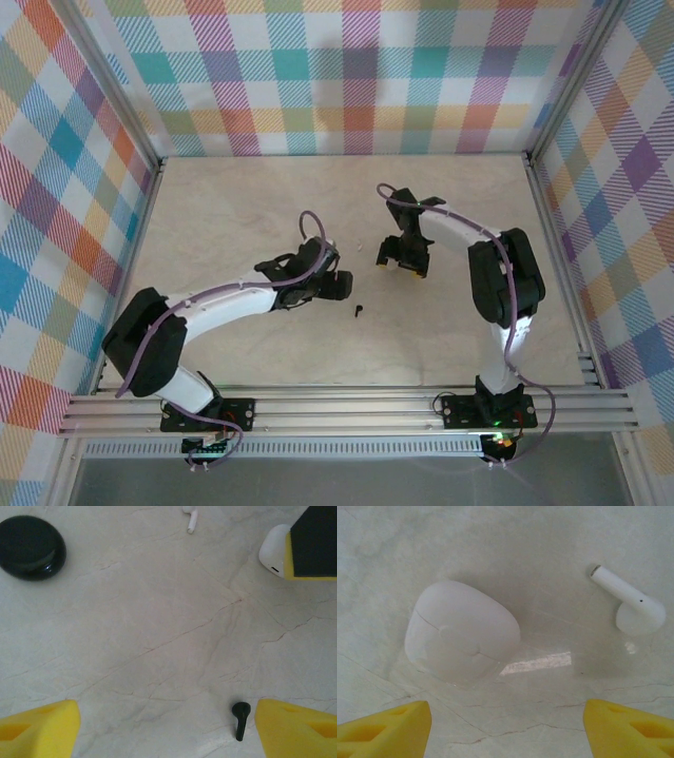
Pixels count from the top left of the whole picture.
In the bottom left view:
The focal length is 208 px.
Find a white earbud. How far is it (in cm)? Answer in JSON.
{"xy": [191, 519], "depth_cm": 19.3}
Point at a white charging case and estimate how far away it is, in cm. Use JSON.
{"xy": [273, 552], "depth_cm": 19.6}
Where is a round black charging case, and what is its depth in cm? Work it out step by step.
Pixel: (31, 545)
Edge pixels: (32, 516), (32, 580)
Size in the image = 580 - 516 = 64 px
Real size ~ 4.8 cm
Depth = focal length * real size / size in the image = 208 * 4.8 / 64 = 15.6 cm
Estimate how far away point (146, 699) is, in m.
0.167
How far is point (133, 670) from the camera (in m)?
0.169
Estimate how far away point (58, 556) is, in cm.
15.5
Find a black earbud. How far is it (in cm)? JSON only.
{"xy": [240, 719], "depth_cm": 17.0}
